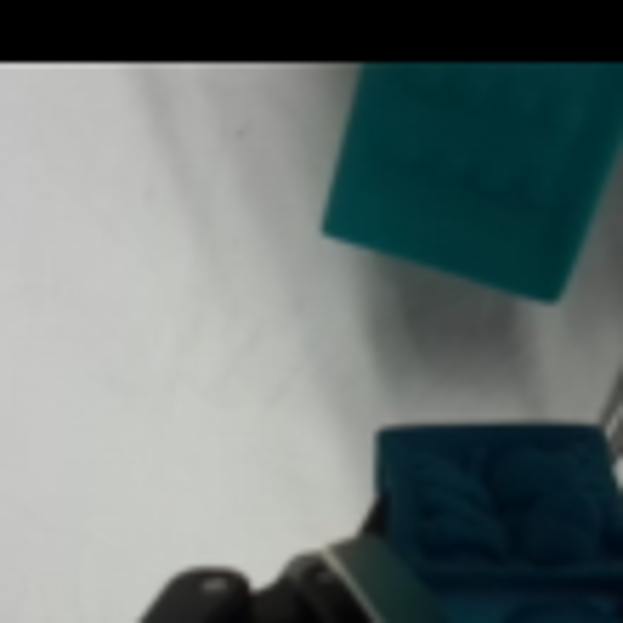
camera-to-spot at pixel (59, 212) distance ... 27 centimeters.
camera-to-spot at pixel (53, 342) distance ... 29 centimeters.
camera-to-spot at pixel (110, 269) distance ... 27 centimeters.
